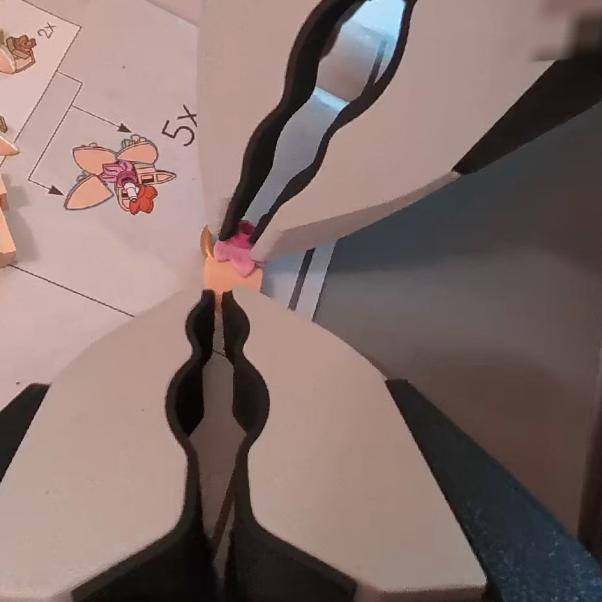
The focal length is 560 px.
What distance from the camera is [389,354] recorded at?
0.564 feet

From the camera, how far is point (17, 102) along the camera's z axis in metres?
0.154

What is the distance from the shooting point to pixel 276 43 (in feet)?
0.377

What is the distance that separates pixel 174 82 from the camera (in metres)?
0.174

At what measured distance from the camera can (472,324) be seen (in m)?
0.187

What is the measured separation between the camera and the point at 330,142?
0.404 ft

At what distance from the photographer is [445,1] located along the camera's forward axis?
10.6cm

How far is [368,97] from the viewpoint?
0.121 m

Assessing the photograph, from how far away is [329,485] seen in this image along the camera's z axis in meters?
0.077
